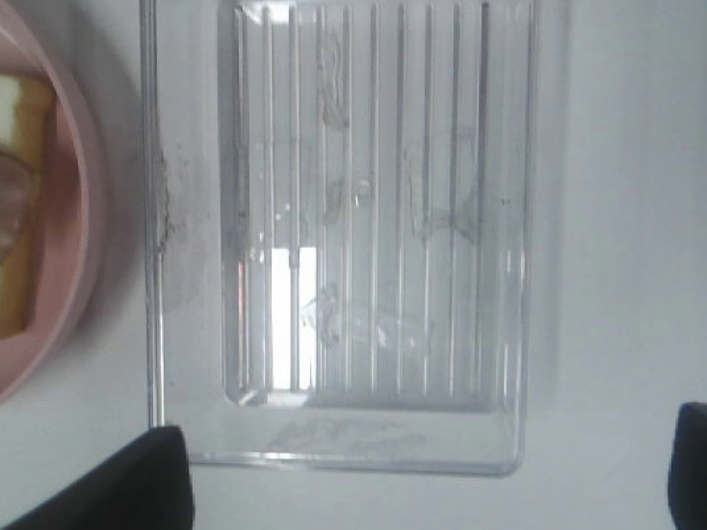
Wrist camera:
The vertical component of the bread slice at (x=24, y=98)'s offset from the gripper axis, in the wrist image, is 5.1 centimeters up.
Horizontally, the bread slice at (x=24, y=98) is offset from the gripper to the left.
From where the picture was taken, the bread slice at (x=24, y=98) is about 25.1 centimeters away.
